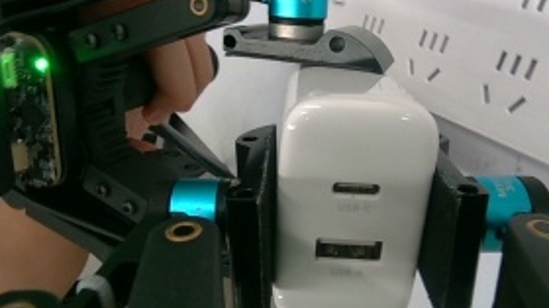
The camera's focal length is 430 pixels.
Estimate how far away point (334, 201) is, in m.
0.083
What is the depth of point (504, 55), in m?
0.170
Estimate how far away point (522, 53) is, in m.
0.164
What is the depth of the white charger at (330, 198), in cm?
8.5
